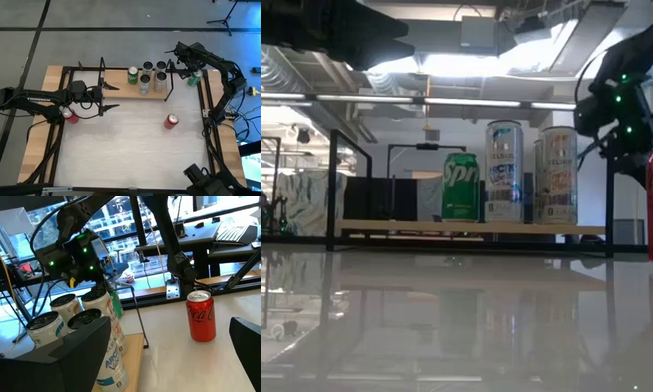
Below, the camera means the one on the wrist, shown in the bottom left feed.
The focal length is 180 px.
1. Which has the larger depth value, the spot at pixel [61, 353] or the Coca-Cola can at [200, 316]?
Farther: the Coca-Cola can at [200, 316]
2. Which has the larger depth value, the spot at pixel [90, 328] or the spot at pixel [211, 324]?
Farther: the spot at pixel [211, 324]
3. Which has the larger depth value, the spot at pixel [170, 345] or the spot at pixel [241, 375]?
Farther: the spot at pixel [170, 345]
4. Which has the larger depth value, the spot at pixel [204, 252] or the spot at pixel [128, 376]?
Farther: the spot at pixel [204, 252]
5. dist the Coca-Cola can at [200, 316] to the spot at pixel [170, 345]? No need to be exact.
It's about 119 mm.
